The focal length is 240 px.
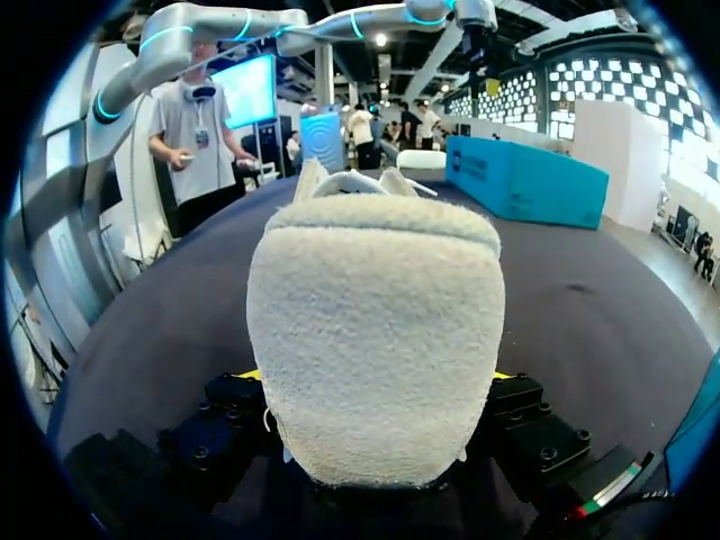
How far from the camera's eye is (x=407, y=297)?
0.161ft

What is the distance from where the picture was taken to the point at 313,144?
109.14 inches

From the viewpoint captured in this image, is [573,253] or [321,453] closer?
[321,453]

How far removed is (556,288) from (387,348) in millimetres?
242

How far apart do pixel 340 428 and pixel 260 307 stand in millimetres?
37

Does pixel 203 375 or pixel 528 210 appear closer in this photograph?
pixel 203 375

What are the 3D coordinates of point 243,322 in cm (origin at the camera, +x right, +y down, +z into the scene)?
(-11.5, 4.0, 18.1)

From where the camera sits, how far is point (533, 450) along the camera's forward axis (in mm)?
39

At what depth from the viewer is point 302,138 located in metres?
2.711

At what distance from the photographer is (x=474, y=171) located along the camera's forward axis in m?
0.444

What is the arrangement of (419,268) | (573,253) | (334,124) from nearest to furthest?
(419,268) → (573,253) → (334,124)

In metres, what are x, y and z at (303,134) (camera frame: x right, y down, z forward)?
(-0.977, -1.912, 2.676)

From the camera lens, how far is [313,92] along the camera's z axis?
4.398 m

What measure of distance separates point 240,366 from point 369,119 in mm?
3591

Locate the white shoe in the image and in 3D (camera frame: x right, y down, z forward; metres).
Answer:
(377, 339), at (0.000, 0.014, 0.050)

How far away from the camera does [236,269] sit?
0.256 m

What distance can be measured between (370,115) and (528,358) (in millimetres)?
3587

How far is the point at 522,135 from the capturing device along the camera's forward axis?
4522mm
